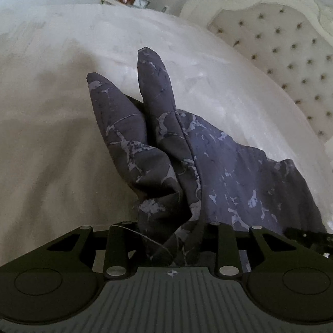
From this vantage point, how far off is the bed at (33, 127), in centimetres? around 18.8 cm
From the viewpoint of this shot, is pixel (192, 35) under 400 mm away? no
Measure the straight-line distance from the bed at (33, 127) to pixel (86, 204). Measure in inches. around 4.6 in
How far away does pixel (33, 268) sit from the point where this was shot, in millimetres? around 53 mm
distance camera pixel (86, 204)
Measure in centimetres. around 17.8 cm
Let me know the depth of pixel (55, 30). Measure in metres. around 0.306 m
